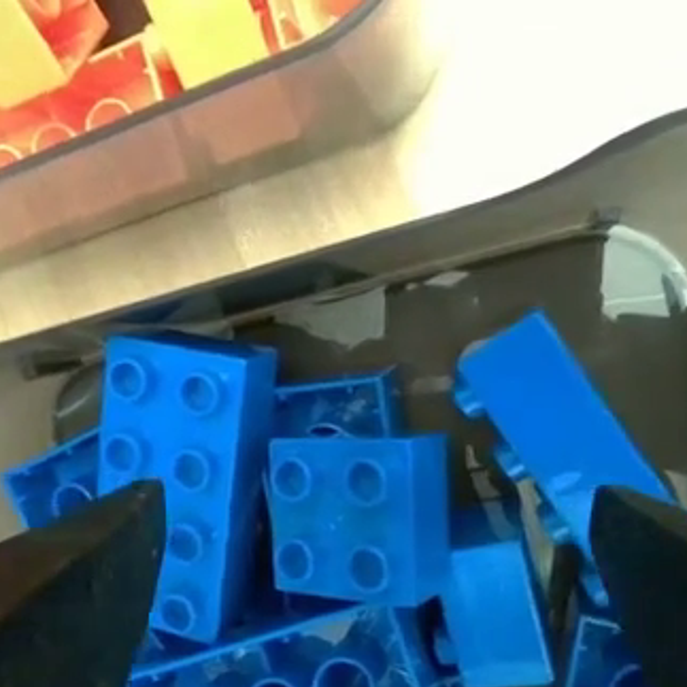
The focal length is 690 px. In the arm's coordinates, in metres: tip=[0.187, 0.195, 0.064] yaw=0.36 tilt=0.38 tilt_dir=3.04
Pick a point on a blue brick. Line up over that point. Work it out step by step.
Blue brick: at (524, 386)
Going straight down, the gripper lands at: (418, 467)
Error right in the picture ≈ 0.017 m
Error up in the picture ≈ 0.014 m
Picture right, in the arm's axes = (cos(yaw), sin(yaw)) = (cos(0.36), sin(0.36)) = (0.936, 0.352)
Picture up, in the arm's axes = (-sin(yaw), cos(yaw)) = (-0.352, 0.936)
Move = error right × picture right + error up × picture up = 0.017 × (0.936, 0.352) + 0.014 × (-0.352, 0.936) = (0.011, 0.019) m
Target = tip + move = (0.187, 0.195) + (0.011, 0.019) = (0.198, 0.214) m
Distance to move = √(0.011² + 0.019²) = 0.022 m
Lined up before the move (within 0.02 m)? 0.022 ≥ 0.02, so no
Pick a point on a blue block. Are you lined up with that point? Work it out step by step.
Blue block: at (188, 386)
Going straight down, the gripper lands at: (418, 467)
Error right in the picture ≈ -0.048 m
Error up in the picture ≈ 0.013 m
Picture right, in the arm's axes = (cos(yaw), sin(yaw)) = (cos(0.36), sin(0.36)) = (0.936, 0.352)
Picture up, in the arm's axes = (-sin(yaw), cos(yaw)) = (-0.352, 0.936)
Move = error right × picture right + error up × picture up = -0.048 × (0.936, 0.352) + 0.013 × (-0.352, 0.936) = (-0.050, -0.005) m
Target = tip + move = (0.187, 0.195) + (-0.050, -0.005) = (0.137, 0.190) m
Distance to move = √((-0.050)² + (-0.005)²) = 0.050 m
Lined up (within 0.02 m)? 0.050 ≥ 0.02, so no
